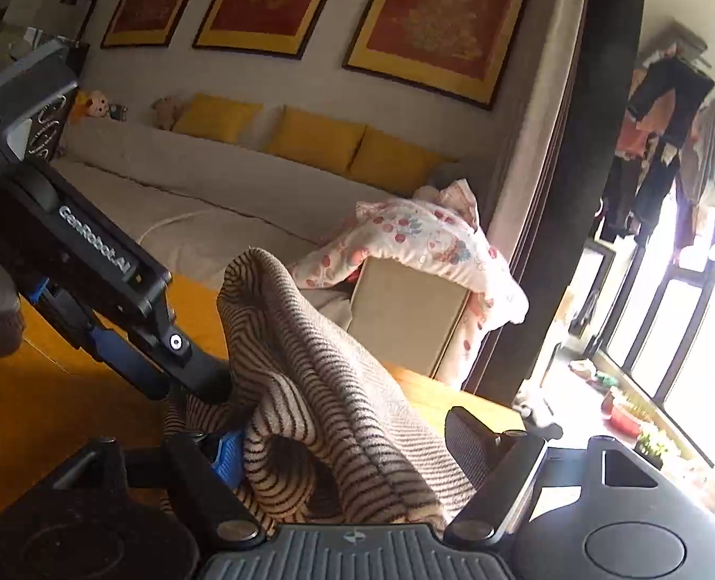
<question>I need to know which is nearer the camera, the spot at pixel (596, 192) or the spot at pixel (682, 190).</question>
<answer>the spot at pixel (596, 192)</answer>
<question>Pick the farther one: the spot at pixel (438, 38) or the spot at pixel (588, 63).</question>
<answer>the spot at pixel (438, 38)</answer>
<question>Is the spot at pixel (90, 167) set back farther from the camera than the spot at pixel (381, 210)? Answer yes or no.</question>
<answer>yes</answer>
<question>Camera distance of the spot at pixel (473, 254)? I need it in m.</question>
<answer>0.816m</answer>
<question>Please give distance of the spot at pixel (438, 38) from the spot at pixel (596, 192). I need it in m.</question>
<answer>0.979m</answer>
